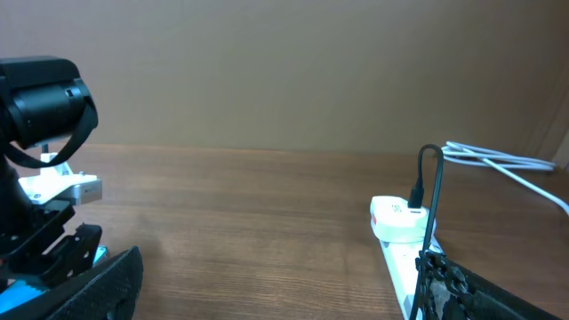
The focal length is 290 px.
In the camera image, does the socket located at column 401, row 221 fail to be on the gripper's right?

no

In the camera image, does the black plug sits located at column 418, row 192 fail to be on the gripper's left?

yes

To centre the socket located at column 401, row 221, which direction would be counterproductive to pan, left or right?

left

